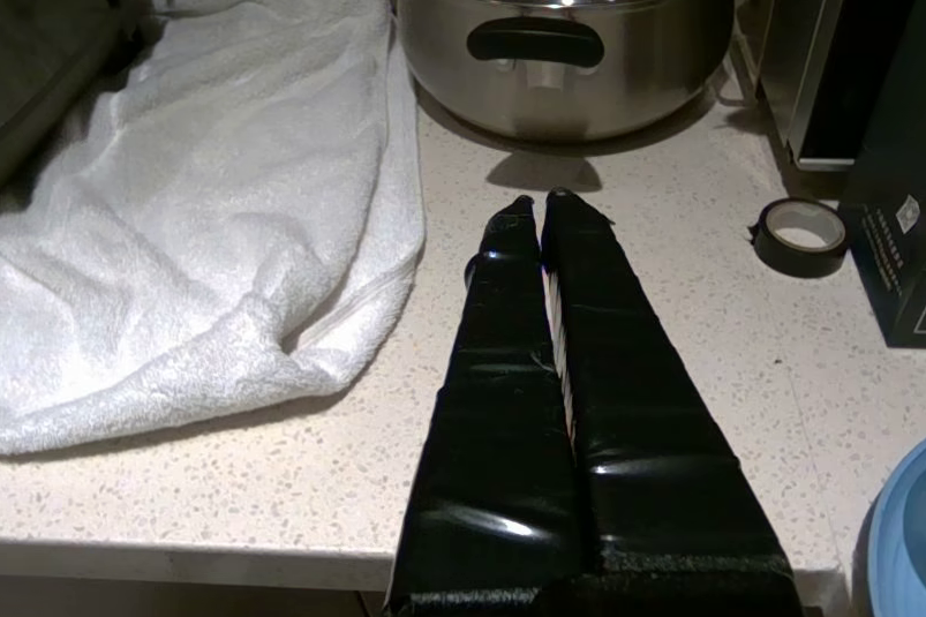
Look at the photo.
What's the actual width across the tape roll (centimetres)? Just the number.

5.1

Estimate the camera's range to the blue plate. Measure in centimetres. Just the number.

28.6

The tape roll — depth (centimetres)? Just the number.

44.7

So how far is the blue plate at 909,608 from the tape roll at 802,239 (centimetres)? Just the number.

21.9

